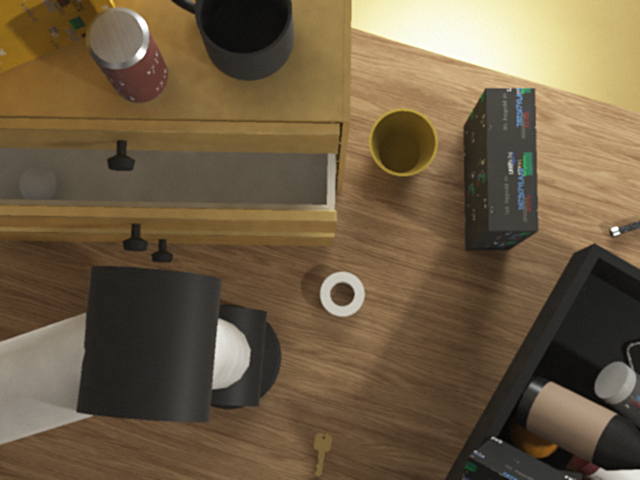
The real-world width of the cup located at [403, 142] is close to 9 centimetres.
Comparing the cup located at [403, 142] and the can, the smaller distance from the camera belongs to the can.
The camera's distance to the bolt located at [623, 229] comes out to 154 centimetres.
